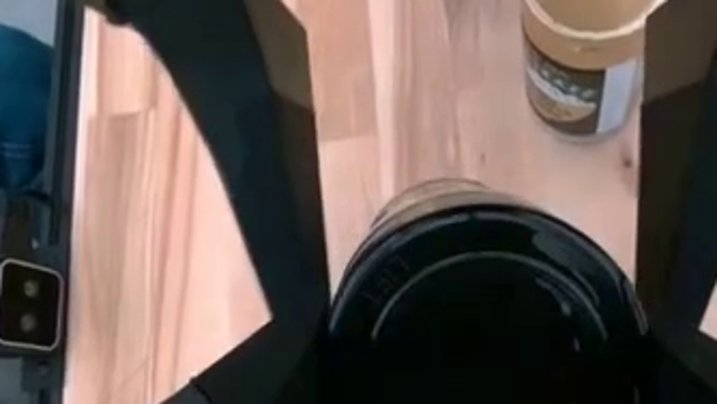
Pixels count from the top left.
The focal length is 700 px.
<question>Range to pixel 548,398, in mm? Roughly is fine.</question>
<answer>About 90 mm from the camera.</answer>
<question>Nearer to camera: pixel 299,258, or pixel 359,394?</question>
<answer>The closer one is pixel 359,394.</answer>
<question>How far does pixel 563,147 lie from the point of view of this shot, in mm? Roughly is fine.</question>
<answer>Looks like 357 mm.</answer>
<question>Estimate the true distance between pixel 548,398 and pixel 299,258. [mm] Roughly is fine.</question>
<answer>~50 mm</answer>
